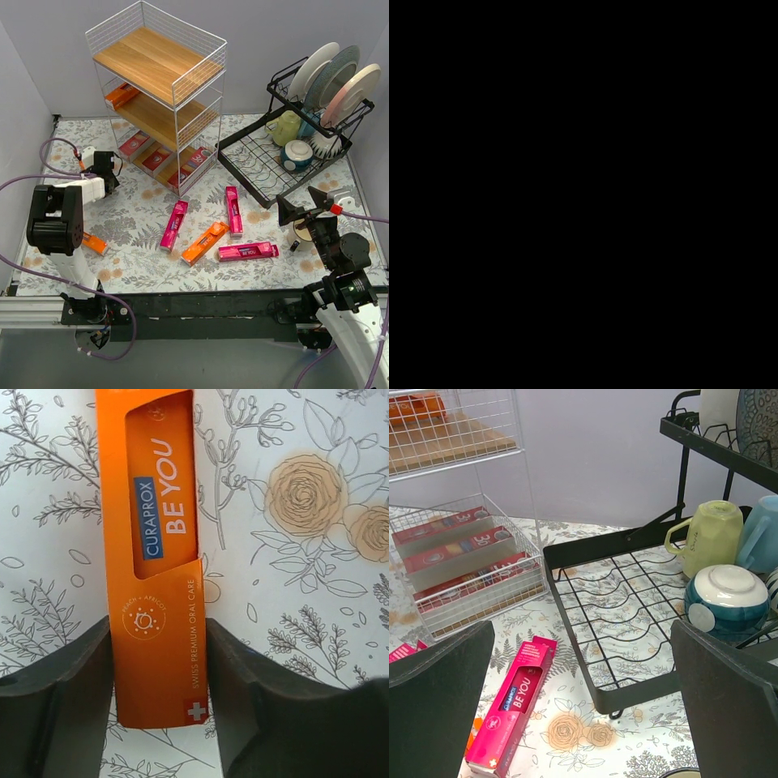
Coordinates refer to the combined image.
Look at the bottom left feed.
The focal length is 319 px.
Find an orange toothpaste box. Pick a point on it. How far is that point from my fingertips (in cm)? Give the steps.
Where the fingertips would meet: pixel (160, 624), depth ≈ 14.9 cm
Orange toothpaste box: pixel (153, 543), depth ≈ 12.4 cm
Forward = object depth - fingertip depth = 12.4 - 14.9 = -2.5 cm
Right of the fingertips ≈ -0.2 cm
Down from the fingertips ≈ -3.5 cm
Total distance = √(forward² + right² + down²) = √((-2.5)² + (-0.2)² + (-3.5)²) = 4.3 cm
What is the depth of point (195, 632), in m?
0.122
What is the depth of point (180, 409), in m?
0.125
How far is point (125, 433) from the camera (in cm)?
12.0
